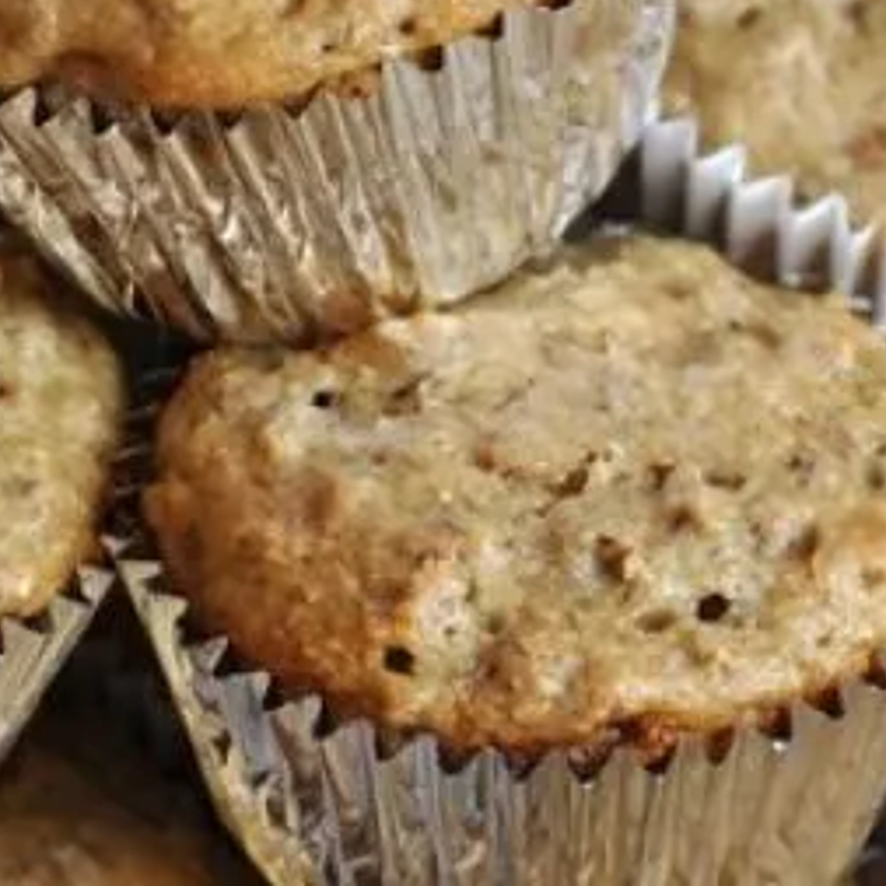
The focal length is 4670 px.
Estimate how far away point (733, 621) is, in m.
0.375
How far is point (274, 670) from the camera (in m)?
0.375
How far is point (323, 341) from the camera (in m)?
0.400
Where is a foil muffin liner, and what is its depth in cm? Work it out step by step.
Pixel: (337, 152)
Opposite edges: (15, 222), (660, 61)
Size in pixels = √((660 − 15)² + (222 − 61)²) = 665 px
Real size ≈ 5.5 cm
Distance = focal length × real size ÷ size in pixels = 4670 × 5.5 ÷ 665 = 38.6 cm
